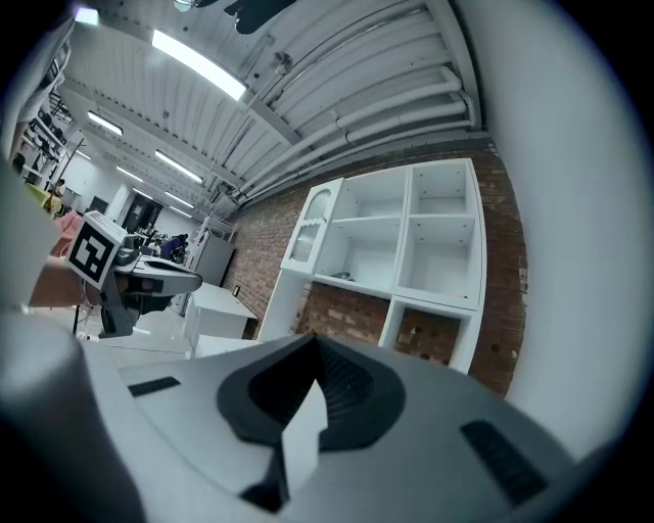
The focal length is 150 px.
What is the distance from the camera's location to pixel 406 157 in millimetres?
1074

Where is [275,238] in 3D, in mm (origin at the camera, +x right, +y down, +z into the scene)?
(-558, -268, 1867)

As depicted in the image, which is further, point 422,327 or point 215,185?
point 215,185

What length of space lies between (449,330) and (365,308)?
1.513 feet

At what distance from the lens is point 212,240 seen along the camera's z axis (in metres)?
2.324

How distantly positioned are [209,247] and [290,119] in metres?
2.295

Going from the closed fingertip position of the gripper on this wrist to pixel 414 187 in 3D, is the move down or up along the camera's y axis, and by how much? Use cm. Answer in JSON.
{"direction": "up", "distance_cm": 41.7}

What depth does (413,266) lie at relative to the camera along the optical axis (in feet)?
2.370

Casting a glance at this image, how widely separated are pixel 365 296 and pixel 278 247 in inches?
46.80

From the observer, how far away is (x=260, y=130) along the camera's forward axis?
64.45 inches

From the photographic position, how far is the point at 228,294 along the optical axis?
1946mm

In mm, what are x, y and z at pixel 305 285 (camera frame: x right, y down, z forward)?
(-117, 195, 1164)

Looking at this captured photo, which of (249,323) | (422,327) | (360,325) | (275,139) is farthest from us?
(275,139)

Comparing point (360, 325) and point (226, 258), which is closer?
point (360, 325)

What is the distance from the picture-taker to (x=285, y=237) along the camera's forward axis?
172.1cm

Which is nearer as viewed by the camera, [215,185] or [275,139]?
[275,139]

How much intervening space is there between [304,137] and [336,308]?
2.059 m

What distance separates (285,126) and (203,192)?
355.8cm

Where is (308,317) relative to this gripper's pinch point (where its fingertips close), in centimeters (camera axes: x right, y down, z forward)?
(-8.5, 37.7, 101.2)

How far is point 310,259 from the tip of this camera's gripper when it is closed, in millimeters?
736

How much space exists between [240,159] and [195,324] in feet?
8.695

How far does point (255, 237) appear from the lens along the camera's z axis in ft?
7.459

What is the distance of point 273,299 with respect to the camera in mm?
968

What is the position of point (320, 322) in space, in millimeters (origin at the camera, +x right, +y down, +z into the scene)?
(0, 437, 1038)

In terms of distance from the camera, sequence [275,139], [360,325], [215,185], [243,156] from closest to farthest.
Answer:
[360,325]
[275,139]
[243,156]
[215,185]

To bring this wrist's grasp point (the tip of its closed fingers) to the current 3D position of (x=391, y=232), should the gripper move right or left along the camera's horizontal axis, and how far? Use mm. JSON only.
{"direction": "right", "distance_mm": 375}

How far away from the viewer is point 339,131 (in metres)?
1.298
